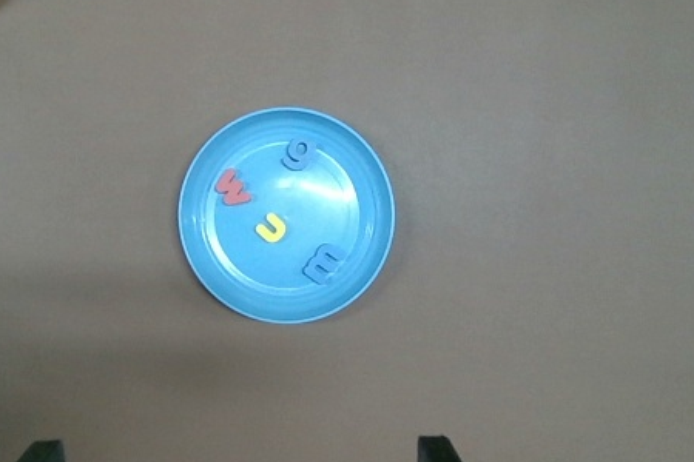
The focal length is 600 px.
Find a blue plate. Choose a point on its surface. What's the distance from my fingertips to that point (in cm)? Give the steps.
Where the fingertips would meet: at (243, 445), depth ≈ 16.4 cm
Blue plate: at (287, 207), depth ≈ 56.2 cm
Ahead = object depth − fingertip depth = 56.2 − 16.4 = 39.8 cm
Right of the fingertips ≈ 1.6 cm
Down from the fingertips ≈ -8.0 cm
Straight-line distance = √(ahead² + right² + down²) = √(39.8² + 1.6² + (-8.0)²) = 40.6 cm
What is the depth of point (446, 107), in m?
0.561
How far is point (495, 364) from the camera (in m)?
0.565
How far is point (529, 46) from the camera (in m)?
0.558
